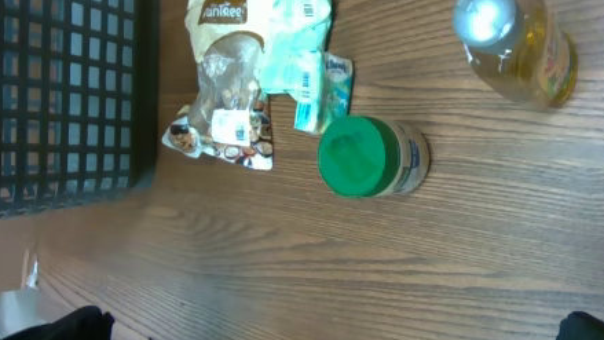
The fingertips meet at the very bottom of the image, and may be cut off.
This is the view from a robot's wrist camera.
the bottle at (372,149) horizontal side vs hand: Right
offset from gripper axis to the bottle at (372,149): Right 0.7 inches, down 2.3 inches
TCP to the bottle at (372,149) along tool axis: 9.7 inches
